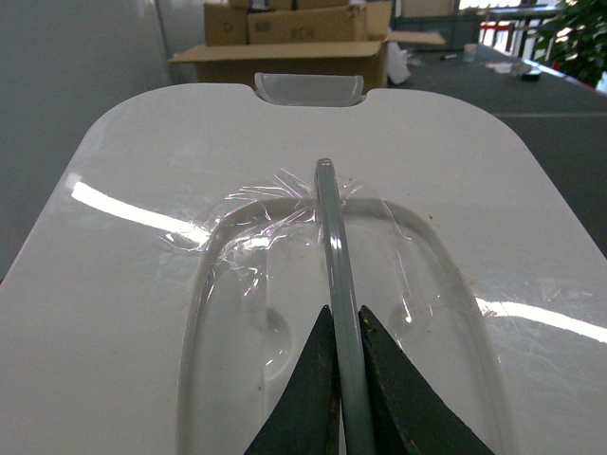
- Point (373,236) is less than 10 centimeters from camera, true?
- No.
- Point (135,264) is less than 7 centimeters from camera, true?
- No.
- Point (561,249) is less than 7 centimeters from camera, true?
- No.
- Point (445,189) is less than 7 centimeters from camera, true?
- No.
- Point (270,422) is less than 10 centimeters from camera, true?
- Yes.
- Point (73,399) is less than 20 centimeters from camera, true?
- Yes.
